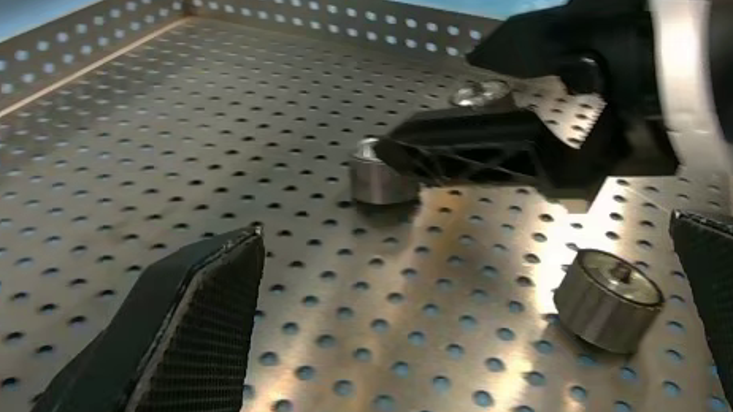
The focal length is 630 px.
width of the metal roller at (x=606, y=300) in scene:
3.5 centimeters
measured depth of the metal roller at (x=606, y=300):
23.4 centimeters
